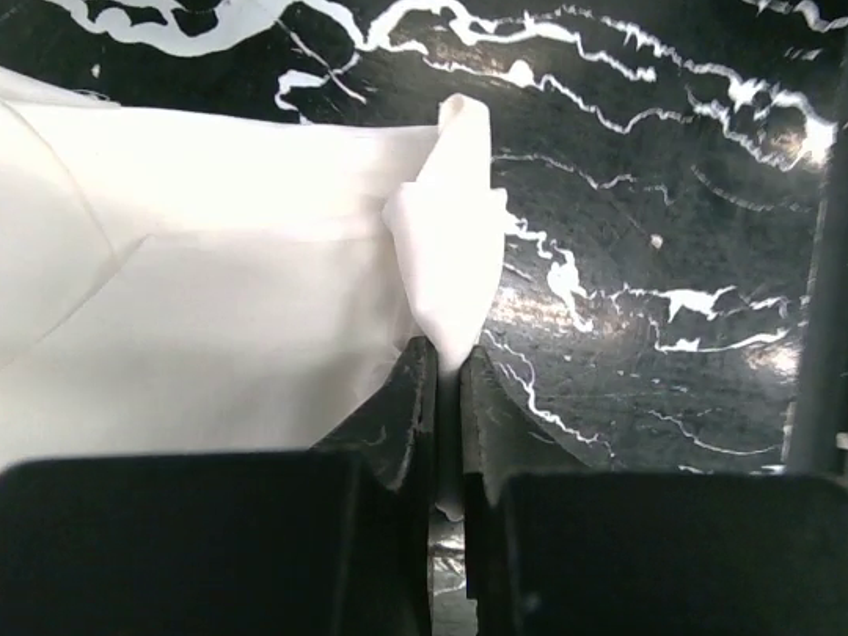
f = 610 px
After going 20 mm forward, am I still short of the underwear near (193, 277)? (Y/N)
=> N
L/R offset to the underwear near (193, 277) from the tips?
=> left by 2.4 in
